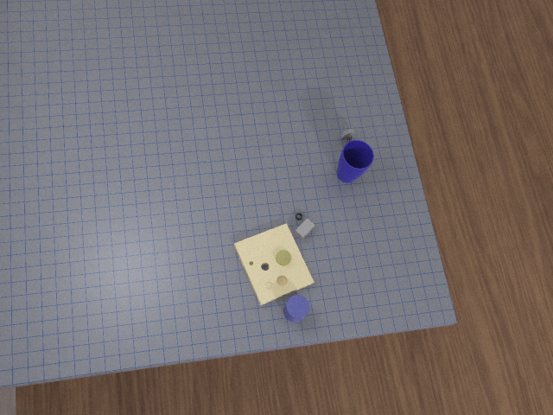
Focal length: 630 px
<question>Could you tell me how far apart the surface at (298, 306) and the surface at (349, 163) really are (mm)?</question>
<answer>roughly 327 mm</answer>
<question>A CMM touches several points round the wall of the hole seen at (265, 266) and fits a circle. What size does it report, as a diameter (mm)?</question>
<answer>roughly 16 mm</answer>
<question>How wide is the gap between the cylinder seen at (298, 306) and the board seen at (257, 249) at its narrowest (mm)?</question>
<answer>roughly 12 mm</answer>
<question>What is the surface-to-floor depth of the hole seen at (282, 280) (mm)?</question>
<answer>roughly 7 mm</answer>
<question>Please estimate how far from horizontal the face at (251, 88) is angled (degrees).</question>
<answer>roughly 0°</answer>
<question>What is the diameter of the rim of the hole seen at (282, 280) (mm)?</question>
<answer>roughly 20 mm</answer>
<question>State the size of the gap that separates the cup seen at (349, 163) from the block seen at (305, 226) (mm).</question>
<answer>roughly 111 mm</answer>
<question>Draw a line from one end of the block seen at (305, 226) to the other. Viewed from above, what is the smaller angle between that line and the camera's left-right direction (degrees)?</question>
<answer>roughly 47°</answer>
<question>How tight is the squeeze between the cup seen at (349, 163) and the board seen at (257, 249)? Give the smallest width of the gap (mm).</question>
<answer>roughly 147 mm</answer>
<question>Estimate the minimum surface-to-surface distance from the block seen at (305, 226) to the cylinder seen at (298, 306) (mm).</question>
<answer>roughly 118 mm</answer>
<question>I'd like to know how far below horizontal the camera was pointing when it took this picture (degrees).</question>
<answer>roughly 67°</answer>
